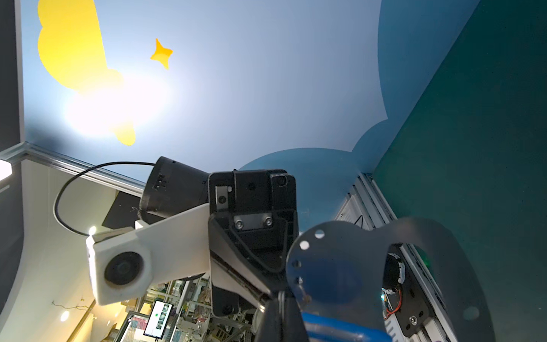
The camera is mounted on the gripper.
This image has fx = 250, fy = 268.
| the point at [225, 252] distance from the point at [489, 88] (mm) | 522 |
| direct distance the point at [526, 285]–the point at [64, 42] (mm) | 956 |
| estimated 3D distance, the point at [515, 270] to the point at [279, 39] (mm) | 580 |
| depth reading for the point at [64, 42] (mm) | 611 |
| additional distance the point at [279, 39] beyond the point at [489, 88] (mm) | 171 |
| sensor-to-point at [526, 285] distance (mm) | 303 |
